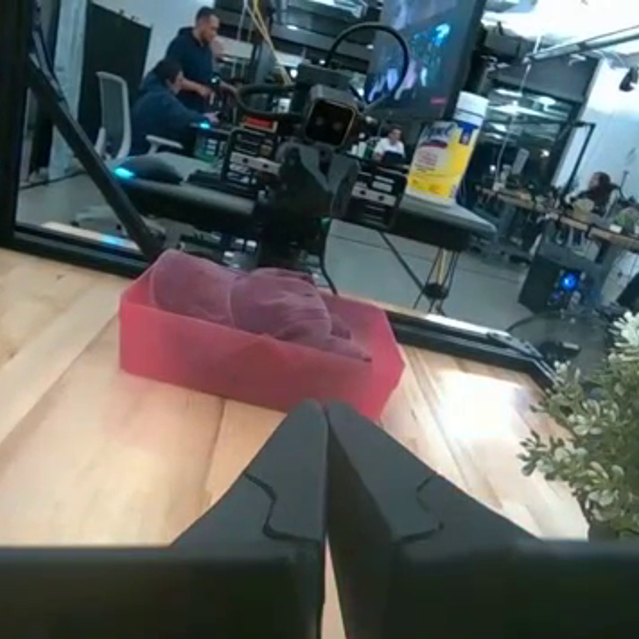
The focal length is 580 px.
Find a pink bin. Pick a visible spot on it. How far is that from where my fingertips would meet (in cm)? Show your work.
Where the fingertips would meet: at (325, 426), depth ~ 10.9 cm
Pink bin: at (183, 350), depth ~ 50.3 cm
Forward = object depth - fingertip depth = 50.3 - 10.9 = 39.4 cm
Right of the fingertips ~ -8.3 cm
Down from the fingertips ~ 0.2 cm
Total distance = sqrt(forward**2 + right**2 + down**2) = sqrt(39.4**2 + (-8.3)**2 + 0.2**2) = 40.3 cm
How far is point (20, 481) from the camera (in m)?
0.356
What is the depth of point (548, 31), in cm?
478.5
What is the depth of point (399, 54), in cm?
121.4
